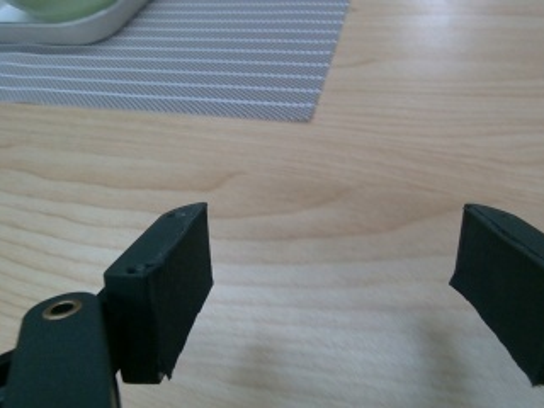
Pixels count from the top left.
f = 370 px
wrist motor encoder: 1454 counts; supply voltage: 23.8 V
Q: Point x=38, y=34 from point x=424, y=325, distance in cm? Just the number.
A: 31.1
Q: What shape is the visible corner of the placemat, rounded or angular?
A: The visible corner of the placemat is angular.
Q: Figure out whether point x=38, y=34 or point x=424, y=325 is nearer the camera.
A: point x=424, y=325
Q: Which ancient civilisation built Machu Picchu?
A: The Inca
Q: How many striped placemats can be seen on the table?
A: There is one striped placemat.
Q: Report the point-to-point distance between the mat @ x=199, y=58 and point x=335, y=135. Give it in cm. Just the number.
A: 11.6
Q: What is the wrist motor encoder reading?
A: 1454 counts
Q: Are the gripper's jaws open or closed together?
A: The gripper's jaws are open.
